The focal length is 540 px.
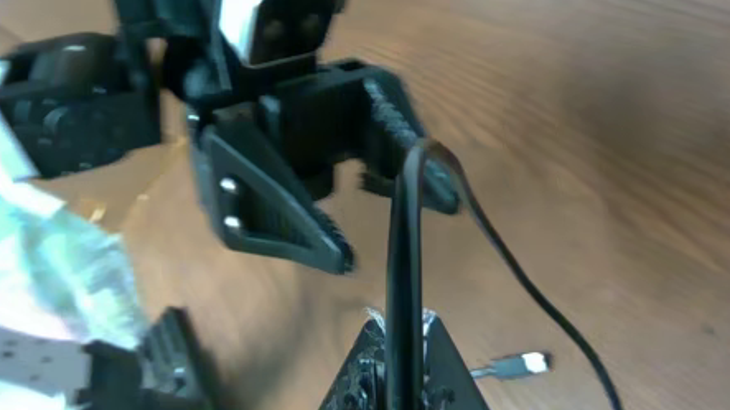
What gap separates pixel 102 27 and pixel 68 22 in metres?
0.050

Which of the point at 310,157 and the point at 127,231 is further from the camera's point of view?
the point at 127,231

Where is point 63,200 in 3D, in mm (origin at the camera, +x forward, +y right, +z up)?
(969, -532, 10)

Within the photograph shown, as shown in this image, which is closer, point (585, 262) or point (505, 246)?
point (585, 262)

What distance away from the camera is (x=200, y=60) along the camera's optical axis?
0.295 metres

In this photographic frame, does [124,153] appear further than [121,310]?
No

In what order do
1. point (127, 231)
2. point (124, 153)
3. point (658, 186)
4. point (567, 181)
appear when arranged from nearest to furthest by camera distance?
point (124, 153) < point (658, 186) < point (567, 181) < point (127, 231)

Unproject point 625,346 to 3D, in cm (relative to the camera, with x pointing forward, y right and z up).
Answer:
(36.4, 18.0, -9.8)

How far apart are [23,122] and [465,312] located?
344mm

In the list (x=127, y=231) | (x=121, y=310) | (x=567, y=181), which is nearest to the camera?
(x=567, y=181)

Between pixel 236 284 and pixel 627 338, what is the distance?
475 millimetres

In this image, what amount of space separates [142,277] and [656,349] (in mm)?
753

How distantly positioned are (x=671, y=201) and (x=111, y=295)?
1.024 metres

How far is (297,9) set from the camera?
0.219 metres

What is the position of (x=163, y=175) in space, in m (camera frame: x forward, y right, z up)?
(1.007, -0.371, 0.056)

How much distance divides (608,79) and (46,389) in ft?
1.782

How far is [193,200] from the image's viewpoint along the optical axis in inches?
34.69

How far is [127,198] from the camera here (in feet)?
3.337

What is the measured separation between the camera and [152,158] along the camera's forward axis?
1006 mm

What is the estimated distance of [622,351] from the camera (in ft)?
1.195

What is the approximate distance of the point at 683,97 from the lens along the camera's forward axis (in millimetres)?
420

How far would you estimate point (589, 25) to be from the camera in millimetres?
521

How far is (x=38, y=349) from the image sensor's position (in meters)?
0.460
